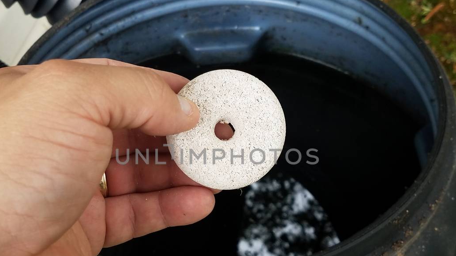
- What's the distance between the white circular tablet at (244, 122) and point (214, 170)? Tell me briefly.
- Roughly 2.9 centimetres.
- Quick one: depth of the white circular tablet at (244, 122)? Answer in a sentence.
- That's 29.1 centimetres.
- what depth is point (214, 170) at
Answer in a sentence.
- The depth is 29.3 centimetres.
- Distance of point (241, 45) from the lens? Answer in a sentence.
- Point (241, 45) sits about 42.8 centimetres away.
- Could you check if point (206, 27) is closer to the camera than 24 centimetres? Answer yes or no.
- No.
- I need the actual distance from point (51, 203) to point (241, 45), not the on-screen one. Tell me briefly.
- Best guess: 22.4 centimetres.
